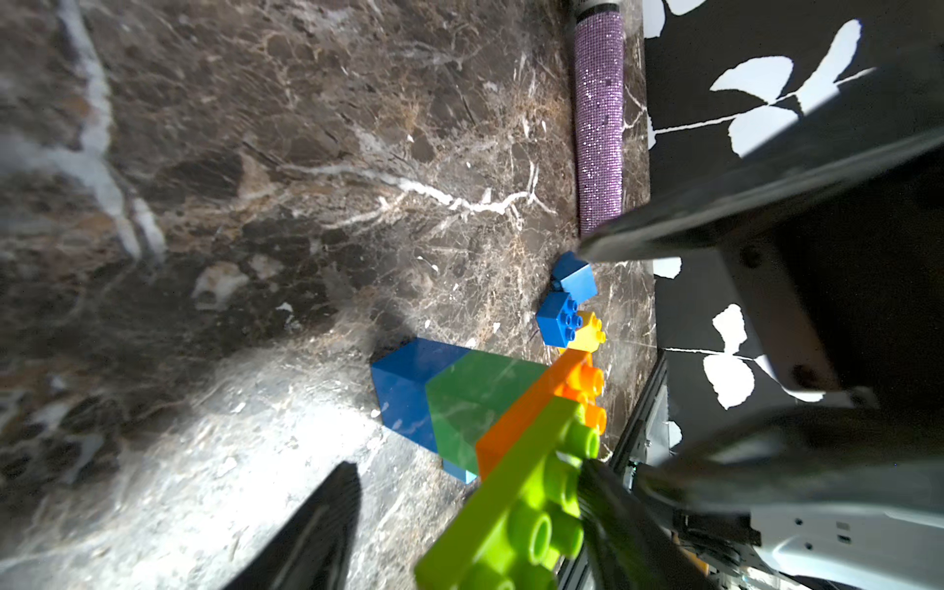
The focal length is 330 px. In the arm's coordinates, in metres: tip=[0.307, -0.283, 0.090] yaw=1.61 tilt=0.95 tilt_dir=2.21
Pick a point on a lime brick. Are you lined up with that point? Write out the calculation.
Lime brick: at (516, 512)
Going straight down, the gripper lands at: (463, 473)
Gap right in the picture ≈ -0.008 m, after correcting for the viewing angle (in raw pixels, the point is right of the landing spot)
Gap up in the picture ≈ 0.002 m
Picture right, in the arm's axes = (cos(yaw), sin(yaw)) = (cos(1.61), sin(1.61)) = (-0.039, 0.999)
Picture up, in the arm's axes = (-sin(yaw), cos(yaw)) = (-0.999, -0.039)
Move = gap right × picture right + gap up × picture up = -0.008 × (-0.039, 0.999) + 0.002 × (-0.999, -0.039) = (-0.002, -0.008) m
New position = tip + move = (0.307, -0.283) + (-0.002, -0.008) = (0.305, -0.291) m
Distance to move = √((-0.002)² + (-0.008)²) = 0.008 m
Lined up (within 0.02 m)? 0.008 < 0.02, so yes
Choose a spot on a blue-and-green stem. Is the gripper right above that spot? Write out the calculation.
Blue-and-green stem: at (433, 393)
Going straight down, the gripper lands at: (463, 473)
Gap right in the picture ≈ 0.017 m, after correcting for the viewing angle (in raw pixels, the point is left of the landing spot)
Gap up in the picture ≈ 0.012 m
Picture right, in the arm's axes = (cos(yaw), sin(yaw)) = (cos(1.61), sin(1.61)) = (-0.039, 0.999)
Picture up, in the arm's axes = (-sin(yaw), cos(yaw)) = (-0.999, -0.039)
Move = gap right × picture right + gap up × picture up = 0.017 × (-0.039, 0.999) + 0.012 × (-0.999, -0.039) = (-0.013, 0.017) m
New position = tip + move = (0.307, -0.283) + (-0.013, 0.017) = (0.294, -0.266) m
Distance to move = √((-0.013)² + 0.017²) = 0.021 m
Lined up (within 0.02 m)? 0.021 ≥ 0.02, so no
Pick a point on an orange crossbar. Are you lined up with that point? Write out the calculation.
Orange crossbar: at (532, 408)
Going straight down, the gripper lands at: (463, 473)
Gap right in the picture ≈ 0.021 m
Gap up in the picture ≈ 0.014 m
Picture right, in the arm's axes = (cos(yaw), sin(yaw)) = (cos(1.61), sin(1.61)) = (-0.039, 0.999)
Picture up, in the arm's axes = (-sin(yaw), cos(yaw)) = (-0.999, -0.039)
Move = gap right × picture right + gap up × picture up = 0.021 × (-0.039, 0.999) + 0.014 × (-0.999, -0.039) = (-0.015, 0.020) m
New position = tip + move = (0.307, -0.283) + (-0.015, 0.020) = (0.292, -0.263) m
Distance to move = √((-0.015)² + 0.020²) = 0.025 m
Lined up (within 0.02 m)? 0.025 ≥ 0.02, so no
